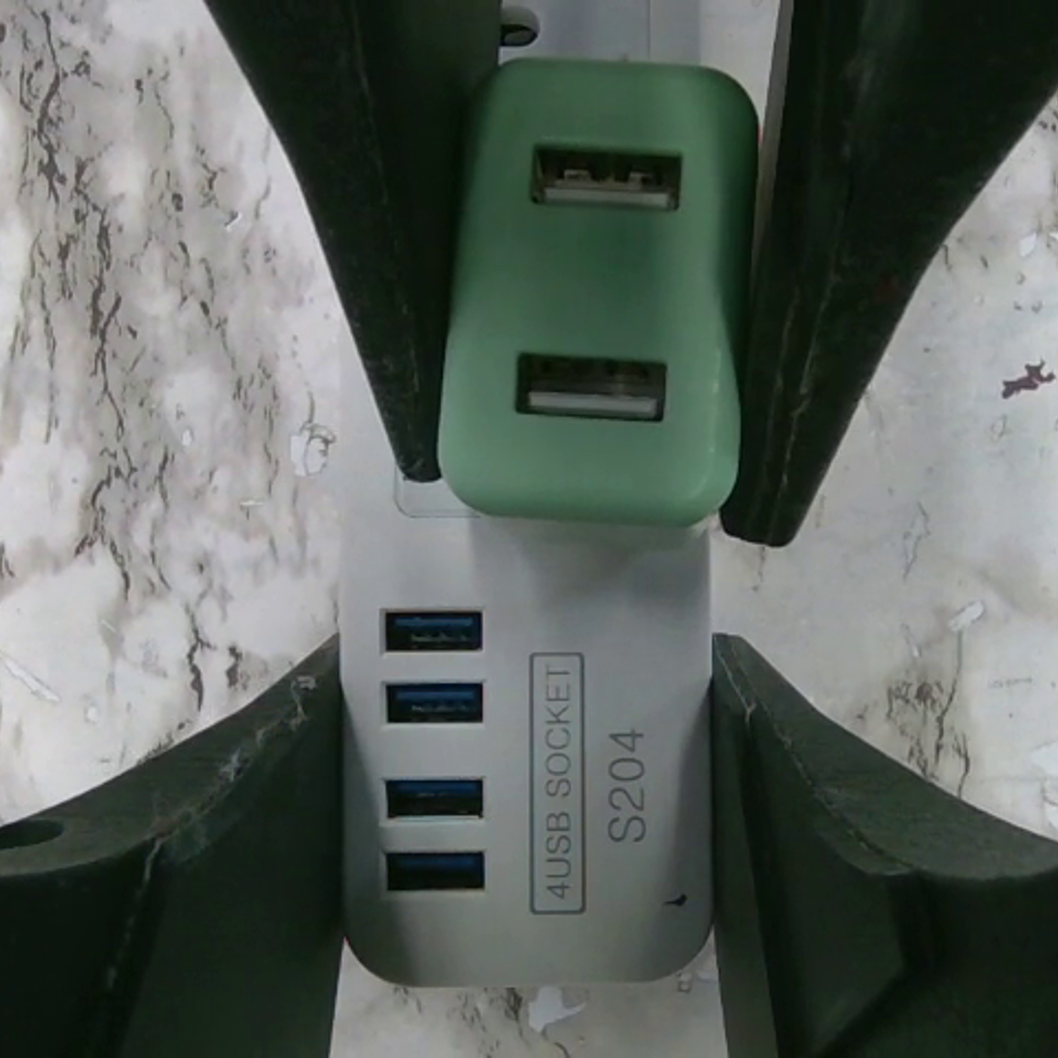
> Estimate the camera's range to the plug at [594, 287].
about 8.0 centimeters
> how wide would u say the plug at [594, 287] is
about 2.5 centimeters
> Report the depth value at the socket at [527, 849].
about 12.2 centimeters
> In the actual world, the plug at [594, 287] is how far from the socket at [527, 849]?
about 7.5 centimeters
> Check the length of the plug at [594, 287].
about 3.9 centimeters
